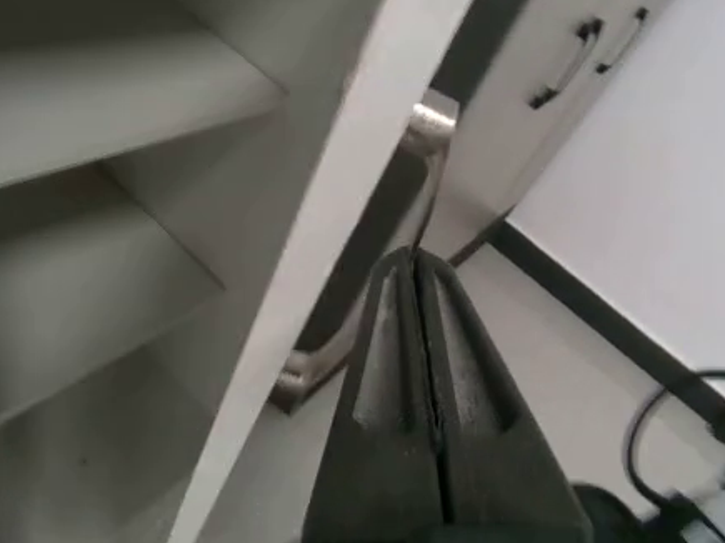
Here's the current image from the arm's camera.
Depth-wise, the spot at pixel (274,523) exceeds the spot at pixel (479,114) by two hundred seven millimetres.
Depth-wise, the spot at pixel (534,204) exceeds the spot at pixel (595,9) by six hundred twenty-three millimetres.
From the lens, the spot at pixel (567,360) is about one thousand two hundred thirty-one millimetres away.
